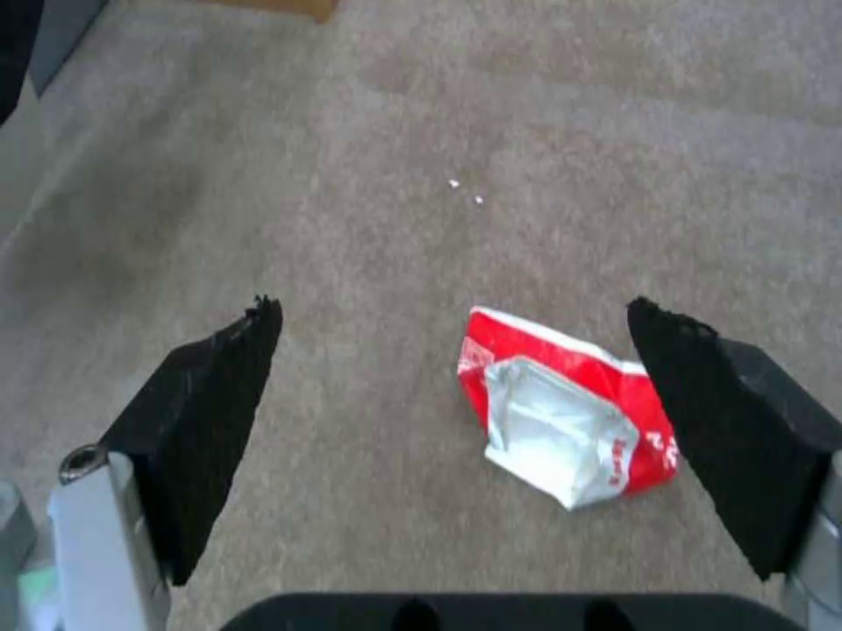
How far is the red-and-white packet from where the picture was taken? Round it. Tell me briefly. The estimated depth of the red-and-white packet from the camera is 11 inches.
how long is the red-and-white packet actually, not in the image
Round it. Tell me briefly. The longest side of the red-and-white packet is approximately 6 inches.
